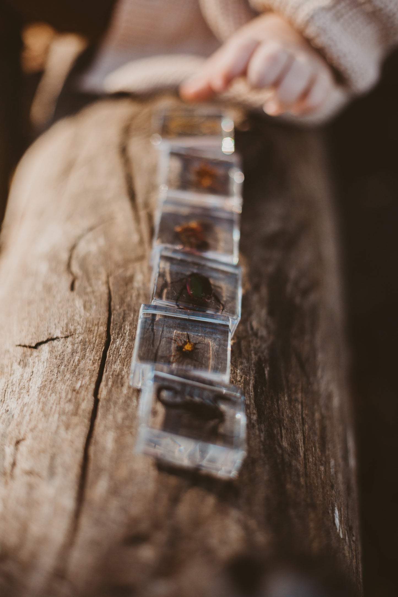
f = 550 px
Need depth of the stack of specimen blocks from the camera. Answer in a sentence.

Its depth is about 25.2 cm.

Need depth of the clear acrylic specimen block at (192,424) from the camera. Answer in a sentence.

Its depth is about 21.3 cm.

Need depth of the insect specimen at (191,413) from the camera. Answer in a sentence.

Its depth is about 21.6 cm.

Need depth of the spot at pixel (356,44) from the camera. Answer in a sentence.

Its depth is about 31.1 cm.

Need depth of the spot at pixel (111,444) from the camera. Answer in a sentence.

Its depth is about 21.0 cm.

